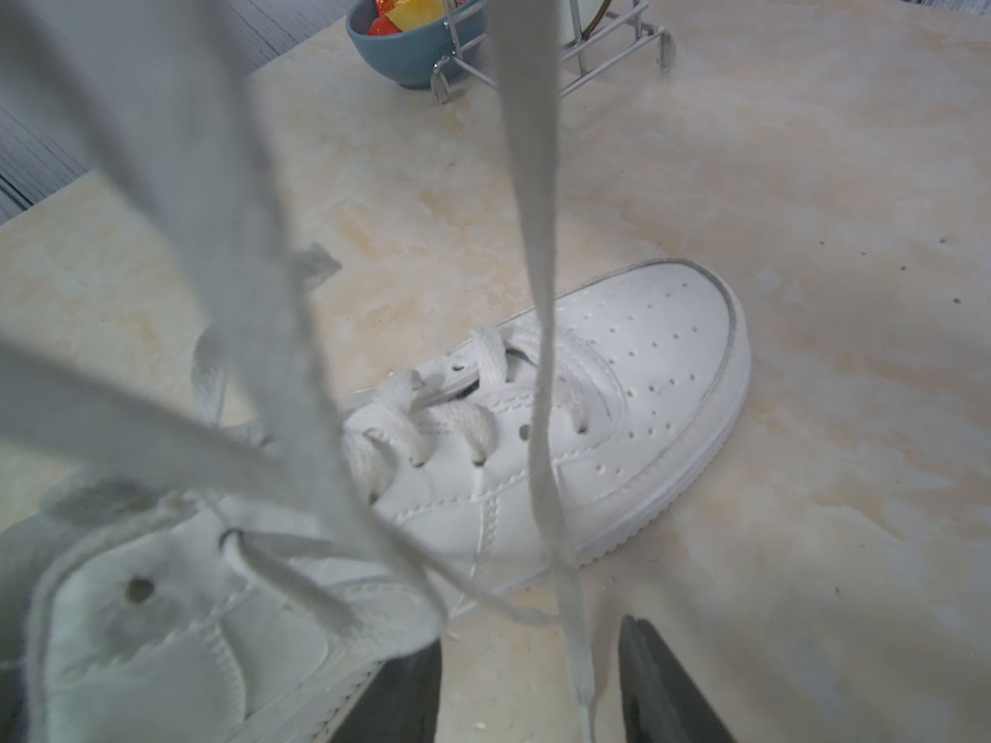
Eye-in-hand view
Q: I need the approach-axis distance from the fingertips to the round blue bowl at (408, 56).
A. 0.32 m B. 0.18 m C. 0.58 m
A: A
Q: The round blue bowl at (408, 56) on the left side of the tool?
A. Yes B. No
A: A
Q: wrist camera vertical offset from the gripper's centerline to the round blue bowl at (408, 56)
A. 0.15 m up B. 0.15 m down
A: A
